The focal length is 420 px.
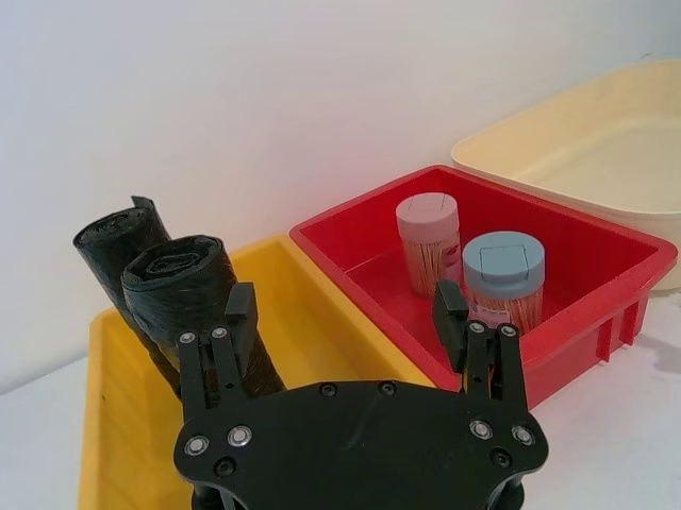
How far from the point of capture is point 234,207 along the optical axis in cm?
43.1

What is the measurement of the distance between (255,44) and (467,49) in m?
0.272

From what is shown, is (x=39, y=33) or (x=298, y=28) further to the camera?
(x=298, y=28)

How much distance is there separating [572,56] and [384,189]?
38.9 cm

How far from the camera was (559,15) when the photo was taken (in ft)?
1.829

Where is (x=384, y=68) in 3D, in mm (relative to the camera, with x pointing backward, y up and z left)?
(-468, 211, -51)

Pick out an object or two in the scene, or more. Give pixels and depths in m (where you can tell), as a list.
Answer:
- blue-lidded jar (502,261): 0.288 m
- yellow bin (100,361)
- pink-lidded jar (428,227): 0.347 m
- slimmer black roll (116,237)

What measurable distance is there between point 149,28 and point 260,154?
0.467 feet

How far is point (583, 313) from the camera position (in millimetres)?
252

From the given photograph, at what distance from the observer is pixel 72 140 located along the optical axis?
13.61 inches

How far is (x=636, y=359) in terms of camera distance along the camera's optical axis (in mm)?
308

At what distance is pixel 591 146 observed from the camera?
23.98 inches

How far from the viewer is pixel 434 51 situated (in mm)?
491

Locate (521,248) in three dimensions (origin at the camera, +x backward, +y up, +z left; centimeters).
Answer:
(-29.8, 0.6, -13.0)

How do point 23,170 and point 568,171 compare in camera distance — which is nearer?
point 23,170

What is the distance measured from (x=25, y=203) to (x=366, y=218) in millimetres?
308

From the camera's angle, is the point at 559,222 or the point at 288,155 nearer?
the point at 559,222

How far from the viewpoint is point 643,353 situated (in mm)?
312
